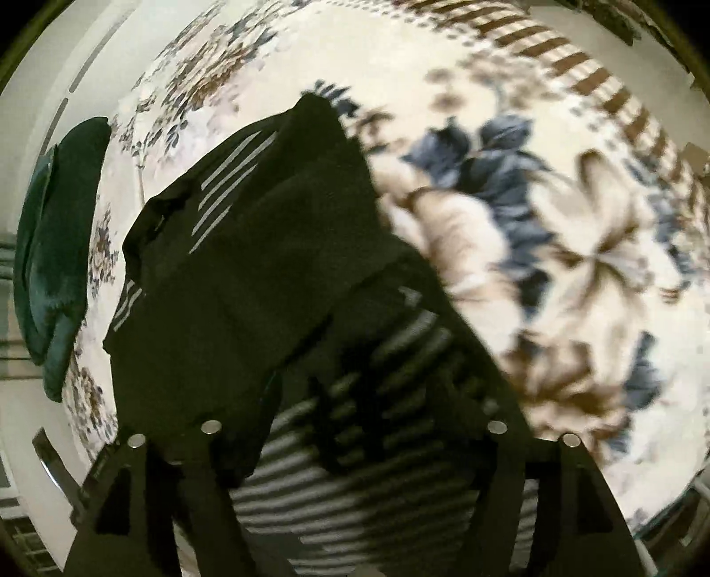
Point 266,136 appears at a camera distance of 251 millimeters.
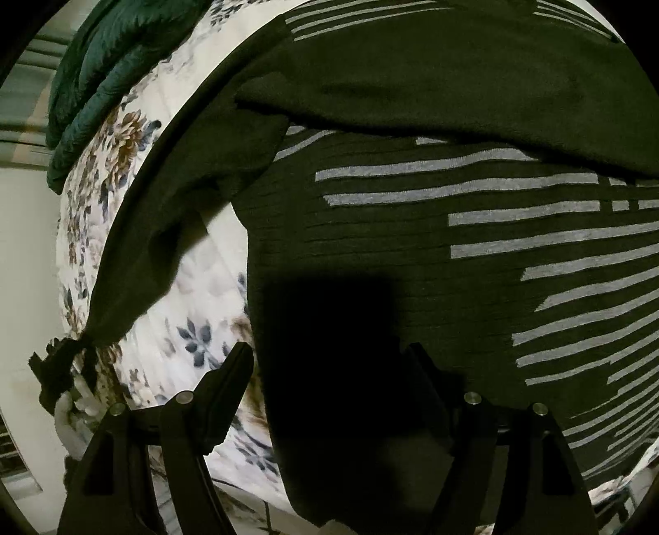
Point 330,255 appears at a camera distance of 155 millimeters.
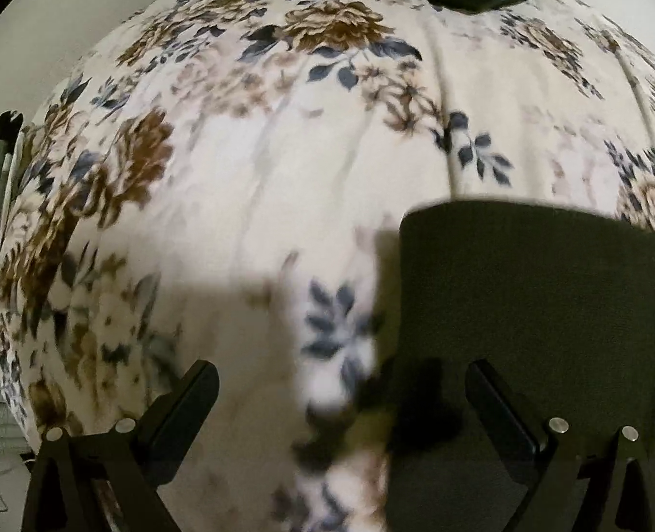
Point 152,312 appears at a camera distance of 182 millimeters.
